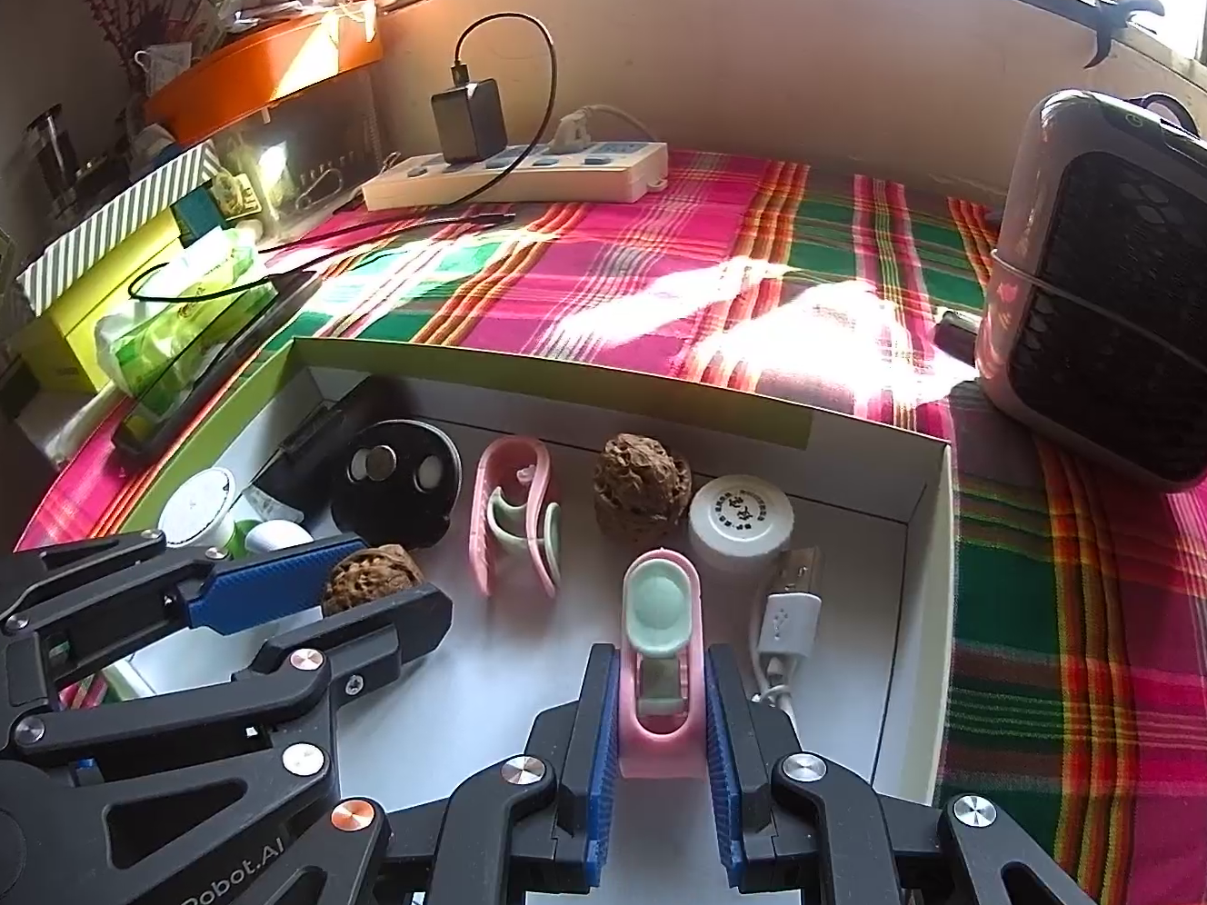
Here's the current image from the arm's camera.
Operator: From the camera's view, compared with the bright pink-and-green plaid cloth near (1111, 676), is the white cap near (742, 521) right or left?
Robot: left
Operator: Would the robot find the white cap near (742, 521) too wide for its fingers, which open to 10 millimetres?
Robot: yes
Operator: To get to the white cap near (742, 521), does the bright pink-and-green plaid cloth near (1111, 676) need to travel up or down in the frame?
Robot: up
